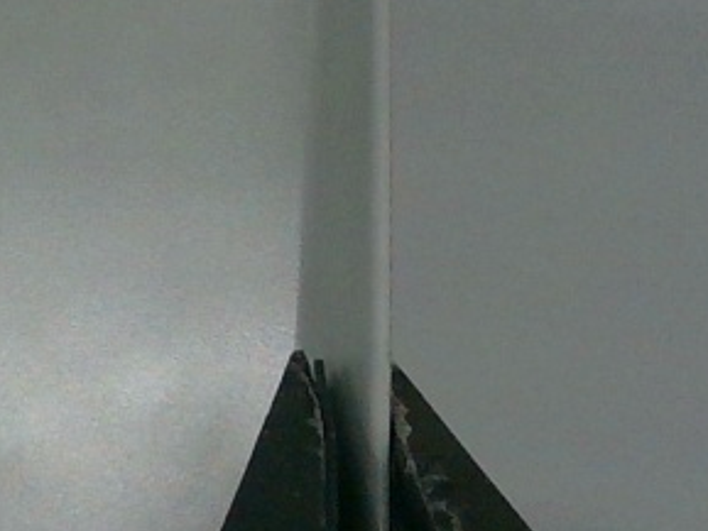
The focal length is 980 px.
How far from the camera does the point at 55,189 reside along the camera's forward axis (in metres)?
0.110

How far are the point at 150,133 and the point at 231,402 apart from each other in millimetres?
32

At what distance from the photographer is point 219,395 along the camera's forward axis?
4.12 inches

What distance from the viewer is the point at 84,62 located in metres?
0.116

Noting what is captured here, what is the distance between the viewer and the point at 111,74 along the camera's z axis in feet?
0.377

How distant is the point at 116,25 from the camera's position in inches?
4.63

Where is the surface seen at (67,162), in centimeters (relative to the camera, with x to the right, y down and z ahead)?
(-3.3, -1.2, 11.1)

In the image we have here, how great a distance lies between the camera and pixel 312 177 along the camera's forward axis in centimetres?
11.4

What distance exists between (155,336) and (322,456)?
0.030 meters

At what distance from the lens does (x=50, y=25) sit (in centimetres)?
11.8

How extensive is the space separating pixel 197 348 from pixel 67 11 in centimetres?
4.7

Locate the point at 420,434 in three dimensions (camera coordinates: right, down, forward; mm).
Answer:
(5, 14, 87)

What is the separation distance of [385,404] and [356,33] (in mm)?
45

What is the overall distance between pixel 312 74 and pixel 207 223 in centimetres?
2.3

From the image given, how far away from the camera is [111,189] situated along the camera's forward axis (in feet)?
0.359

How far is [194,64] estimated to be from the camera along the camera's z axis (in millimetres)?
116

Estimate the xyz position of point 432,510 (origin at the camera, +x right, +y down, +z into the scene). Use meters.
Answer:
(0.006, 0.019, 0.079)

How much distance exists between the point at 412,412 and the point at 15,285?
4.7 cm
